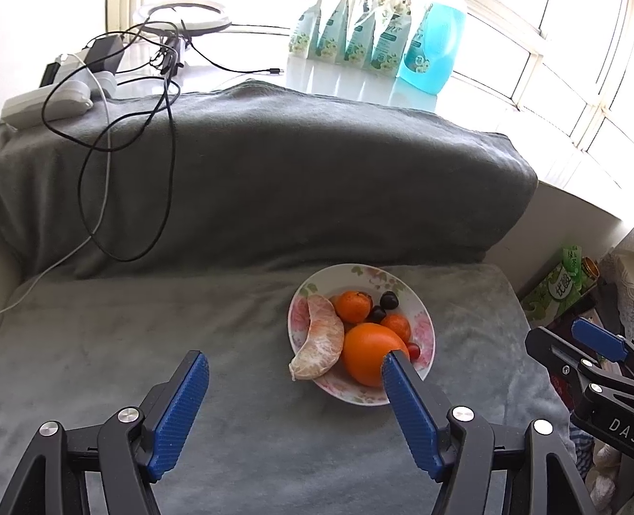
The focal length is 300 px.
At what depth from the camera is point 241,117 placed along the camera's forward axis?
10.22 inches

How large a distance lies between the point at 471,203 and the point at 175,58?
0.504 m

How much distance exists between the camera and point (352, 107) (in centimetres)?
32.7

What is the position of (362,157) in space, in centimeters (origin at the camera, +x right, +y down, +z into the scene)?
(5.1, -11.0, 31.3)

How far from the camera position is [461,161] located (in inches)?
13.30

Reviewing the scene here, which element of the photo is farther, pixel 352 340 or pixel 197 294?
pixel 197 294

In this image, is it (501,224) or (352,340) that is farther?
(501,224)

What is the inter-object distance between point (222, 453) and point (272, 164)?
0.972 ft

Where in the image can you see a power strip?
[52,107]

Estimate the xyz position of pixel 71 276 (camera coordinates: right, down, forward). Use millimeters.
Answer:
(-343, 21, 314)

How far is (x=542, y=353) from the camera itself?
13.1 centimetres

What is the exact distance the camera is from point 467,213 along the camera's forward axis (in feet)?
1.346

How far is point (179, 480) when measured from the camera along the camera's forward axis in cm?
20.1

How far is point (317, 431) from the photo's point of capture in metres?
0.266

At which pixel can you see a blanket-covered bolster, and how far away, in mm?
[253, 172], 300 mm

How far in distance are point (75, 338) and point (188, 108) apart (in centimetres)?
29.1

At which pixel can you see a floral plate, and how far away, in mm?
(418, 303), 361 mm

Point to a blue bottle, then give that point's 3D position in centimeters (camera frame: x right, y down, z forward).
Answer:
(433, 36), at (25.5, -47.1, 47.0)

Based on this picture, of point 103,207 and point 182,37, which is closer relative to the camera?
point 103,207

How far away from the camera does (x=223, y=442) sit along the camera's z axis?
23.9 centimetres

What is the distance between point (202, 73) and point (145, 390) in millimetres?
435

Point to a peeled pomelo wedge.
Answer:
[320,338]
